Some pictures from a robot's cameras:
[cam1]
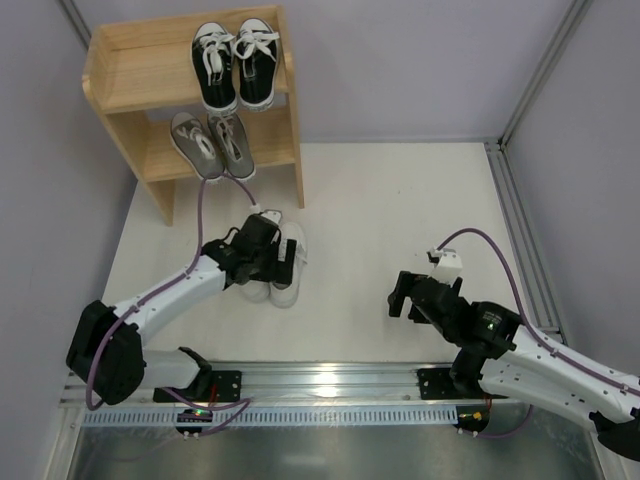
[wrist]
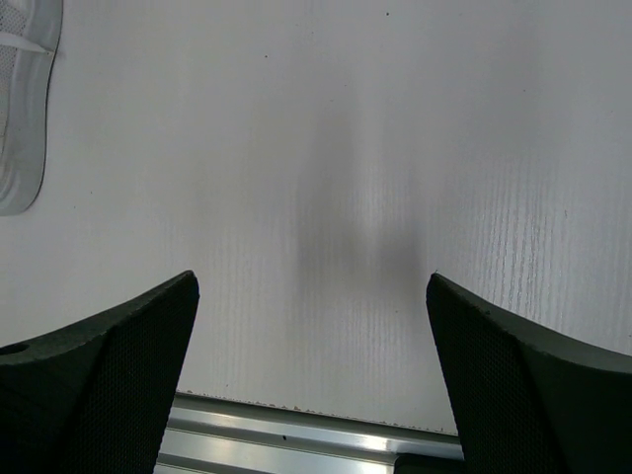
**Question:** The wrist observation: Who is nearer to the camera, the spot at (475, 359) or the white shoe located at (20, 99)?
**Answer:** The spot at (475, 359) sits closer.

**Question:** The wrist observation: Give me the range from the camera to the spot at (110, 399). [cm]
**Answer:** Around 9.2 cm.

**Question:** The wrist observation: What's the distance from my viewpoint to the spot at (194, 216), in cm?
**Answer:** 27.8 cm, roughly.

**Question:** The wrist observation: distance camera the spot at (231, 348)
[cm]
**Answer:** Around 27.6 cm.

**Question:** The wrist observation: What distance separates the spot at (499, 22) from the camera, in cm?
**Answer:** 22.2 cm.

